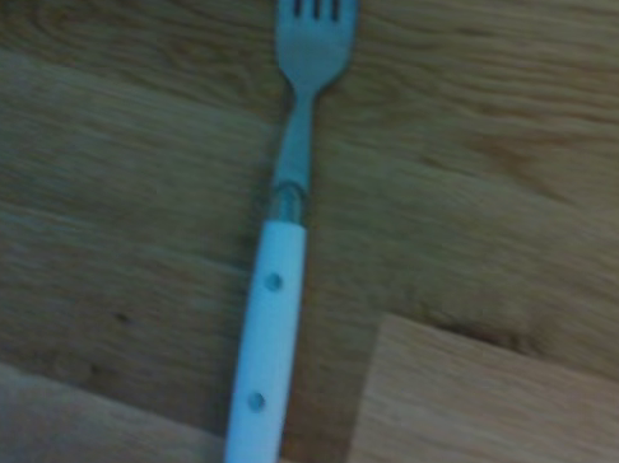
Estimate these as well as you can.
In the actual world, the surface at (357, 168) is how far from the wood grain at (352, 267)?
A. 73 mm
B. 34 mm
B
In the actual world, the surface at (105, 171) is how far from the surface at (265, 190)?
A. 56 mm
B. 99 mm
A
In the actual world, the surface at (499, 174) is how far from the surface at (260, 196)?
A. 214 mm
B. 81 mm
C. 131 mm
B
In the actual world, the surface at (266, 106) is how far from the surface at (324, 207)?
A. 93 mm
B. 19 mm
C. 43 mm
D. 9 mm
C
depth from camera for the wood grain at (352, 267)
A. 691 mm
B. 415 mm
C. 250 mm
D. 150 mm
C
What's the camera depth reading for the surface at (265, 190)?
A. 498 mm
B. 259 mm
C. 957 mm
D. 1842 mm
B
